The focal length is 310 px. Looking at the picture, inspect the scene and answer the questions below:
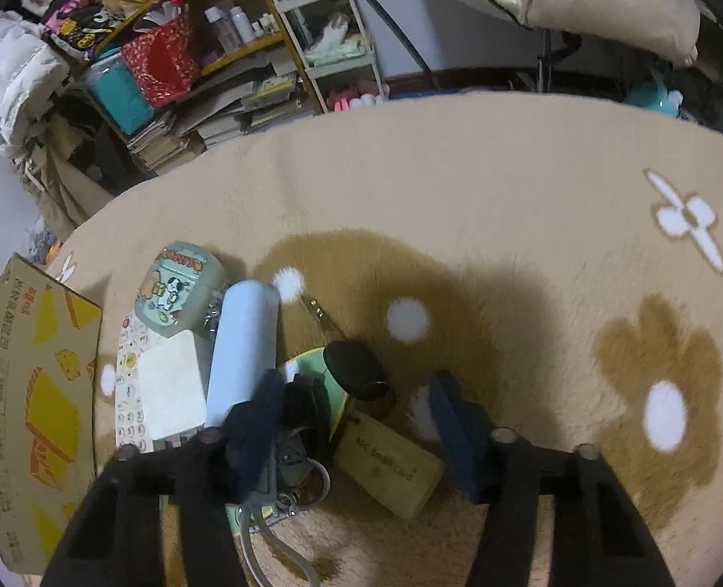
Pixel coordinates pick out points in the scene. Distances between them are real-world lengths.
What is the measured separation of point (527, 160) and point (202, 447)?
230mm

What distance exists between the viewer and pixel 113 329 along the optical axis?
20.0cm

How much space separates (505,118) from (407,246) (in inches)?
6.33

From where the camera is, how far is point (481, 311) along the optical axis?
0.439 ft

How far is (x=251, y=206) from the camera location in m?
0.214

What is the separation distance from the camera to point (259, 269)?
7.13 inches

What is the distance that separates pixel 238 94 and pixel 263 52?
0.159 metres

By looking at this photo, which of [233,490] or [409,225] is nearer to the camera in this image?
[233,490]

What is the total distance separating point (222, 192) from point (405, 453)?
24.3 cm

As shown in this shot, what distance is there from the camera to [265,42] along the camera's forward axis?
1.993 feet

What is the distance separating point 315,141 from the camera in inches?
9.48

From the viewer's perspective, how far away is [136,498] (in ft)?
0.154

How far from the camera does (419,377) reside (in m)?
0.129

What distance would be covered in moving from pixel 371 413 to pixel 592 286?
126 mm

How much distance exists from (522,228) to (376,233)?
82 millimetres

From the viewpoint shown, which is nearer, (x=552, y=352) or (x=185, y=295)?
(x=552, y=352)

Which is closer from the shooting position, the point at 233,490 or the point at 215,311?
the point at 233,490

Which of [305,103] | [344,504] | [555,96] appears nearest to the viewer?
[344,504]

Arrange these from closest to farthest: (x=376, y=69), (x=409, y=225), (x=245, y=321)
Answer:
1. (x=245, y=321)
2. (x=409, y=225)
3. (x=376, y=69)

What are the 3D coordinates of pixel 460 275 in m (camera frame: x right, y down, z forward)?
(0.049, -0.009, 0.145)

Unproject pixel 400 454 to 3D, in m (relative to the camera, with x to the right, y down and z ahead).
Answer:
(0.015, 0.062, 0.106)

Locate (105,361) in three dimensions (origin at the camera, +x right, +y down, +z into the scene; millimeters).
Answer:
(-217, 57, 187)

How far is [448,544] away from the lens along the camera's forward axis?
91mm
